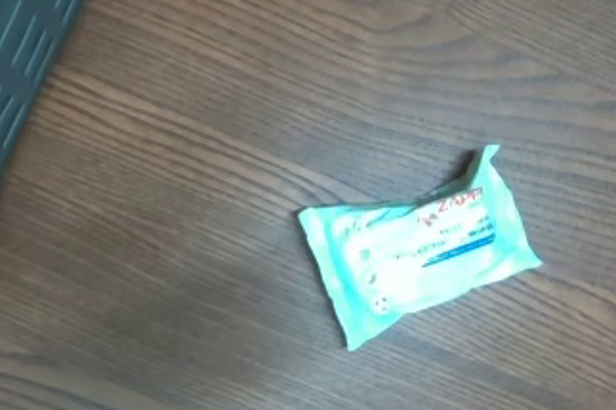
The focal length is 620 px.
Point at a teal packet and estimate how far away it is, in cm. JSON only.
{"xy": [405, 254], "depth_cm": 35.0}
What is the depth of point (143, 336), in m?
0.363
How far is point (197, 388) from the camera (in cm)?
36.5
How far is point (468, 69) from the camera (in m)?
0.390
